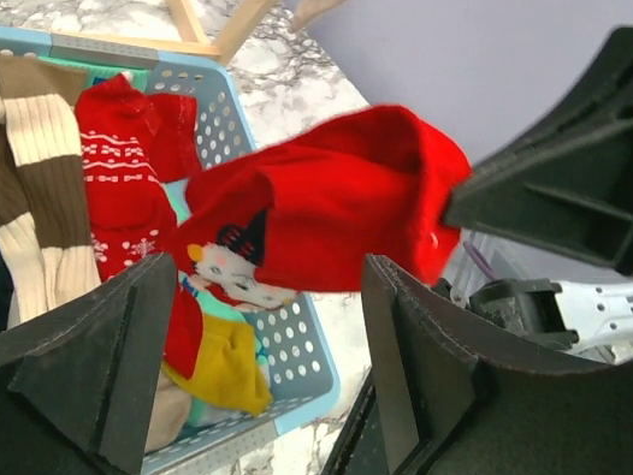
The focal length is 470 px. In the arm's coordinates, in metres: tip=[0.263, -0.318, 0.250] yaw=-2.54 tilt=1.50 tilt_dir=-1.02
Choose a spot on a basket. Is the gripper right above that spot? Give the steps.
Basket: pixel (303, 375)
Going straight down, the gripper lands at: (75, 402)
Error right in the picture ≈ 0.147 m
Error up in the picture ≈ 0.028 m
Picture right, in the arm's axes = (cos(yaw), sin(yaw)) = (cos(-2.54), sin(-2.54)) = (-0.824, -0.566)
Picture up, in the arm's axes = (-sin(yaw), cos(yaw)) = (0.566, -0.824)
Move = error right * picture right + error up * picture up = 0.147 * (-0.824, -0.566) + 0.028 * (0.566, -0.824) = (-0.105, -0.106) m
New position = tip + move = (0.263, -0.318) + (-0.105, -0.106) = (0.158, -0.424) m
Length of the move = sqrt((-0.105)^2 + (-0.106)^2) = 0.149 m
Lined up (within 0.02 m)? 0.149 >= 0.02, so no
